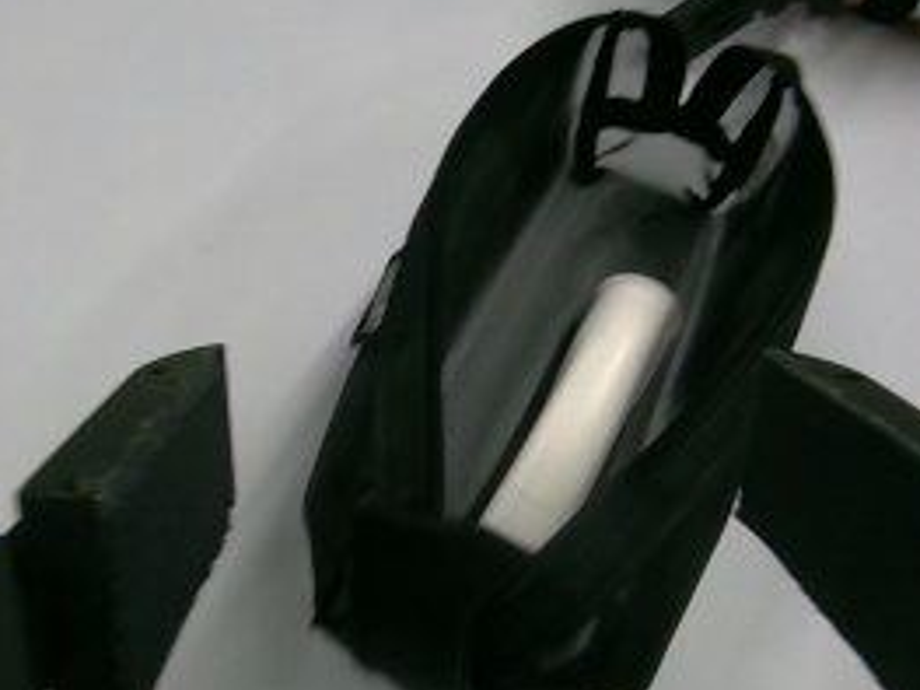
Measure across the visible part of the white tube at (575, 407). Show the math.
True size ≈ 2.1 cm
Edges: (551, 395), (617, 429)
Size in the image = √((617 - 551)² + (429 - 395)²) = 74 px
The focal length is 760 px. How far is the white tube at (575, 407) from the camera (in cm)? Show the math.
Distance = focal length · true size / size in the image = 760 · 2.1 / 74 = 21.6 cm
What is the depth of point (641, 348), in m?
0.228
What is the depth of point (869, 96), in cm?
33.6
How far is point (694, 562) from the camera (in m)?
0.142
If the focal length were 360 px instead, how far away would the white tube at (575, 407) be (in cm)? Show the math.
Distance = focal length · true size / size in the image = 360 · 2.1 / 74 = 10.2 cm
